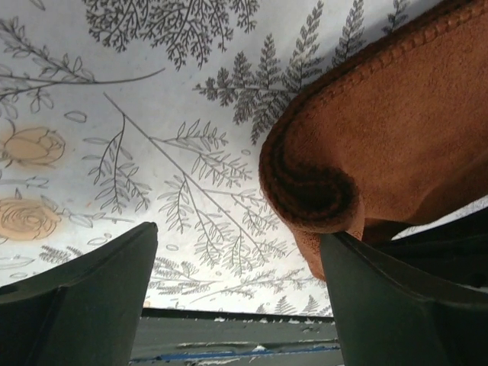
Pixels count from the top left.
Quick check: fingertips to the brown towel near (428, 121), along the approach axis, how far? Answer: about 4.3 cm
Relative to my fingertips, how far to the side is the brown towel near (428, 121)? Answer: right 9.1 cm
